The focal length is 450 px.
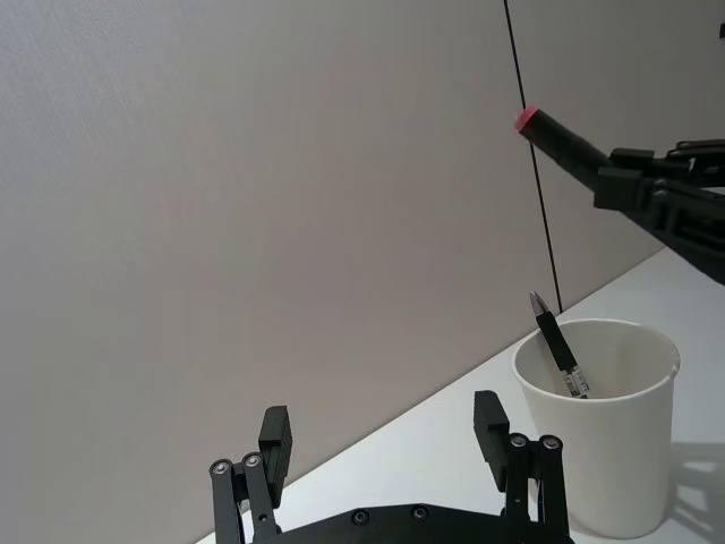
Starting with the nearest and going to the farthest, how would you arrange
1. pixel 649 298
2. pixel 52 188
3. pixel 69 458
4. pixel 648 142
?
1. pixel 52 188
2. pixel 69 458
3. pixel 649 298
4. pixel 648 142

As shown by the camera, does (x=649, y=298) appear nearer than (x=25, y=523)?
No

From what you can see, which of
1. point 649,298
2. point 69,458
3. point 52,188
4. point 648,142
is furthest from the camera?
point 648,142

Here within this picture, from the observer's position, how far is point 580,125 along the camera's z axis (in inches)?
20.45

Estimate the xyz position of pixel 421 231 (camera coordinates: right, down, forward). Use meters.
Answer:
(0.056, -0.033, 0.435)

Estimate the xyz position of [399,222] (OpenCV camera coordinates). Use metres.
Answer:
(0.033, -0.040, 0.422)

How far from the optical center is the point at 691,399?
1.186 feet

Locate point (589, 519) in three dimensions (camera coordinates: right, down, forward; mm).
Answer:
(142, 160, 278)

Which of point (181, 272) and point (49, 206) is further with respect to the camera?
point (181, 272)

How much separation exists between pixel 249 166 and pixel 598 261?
1.488 ft

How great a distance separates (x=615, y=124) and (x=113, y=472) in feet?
2.086

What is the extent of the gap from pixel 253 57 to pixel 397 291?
0.237 metres

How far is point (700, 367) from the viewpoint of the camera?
0.393 meters

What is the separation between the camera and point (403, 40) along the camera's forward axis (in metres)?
0.400

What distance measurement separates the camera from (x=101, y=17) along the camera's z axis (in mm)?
292

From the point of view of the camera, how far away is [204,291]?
0.346 meters

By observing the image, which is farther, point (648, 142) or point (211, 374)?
point (648, 142)

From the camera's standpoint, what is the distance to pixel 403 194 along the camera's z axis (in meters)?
0.421

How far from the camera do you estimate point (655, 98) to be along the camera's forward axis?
574 millimetres

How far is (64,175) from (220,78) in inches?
5.01

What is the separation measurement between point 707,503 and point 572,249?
31.4cm

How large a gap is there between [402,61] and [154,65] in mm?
208

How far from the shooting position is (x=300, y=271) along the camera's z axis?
0.382m
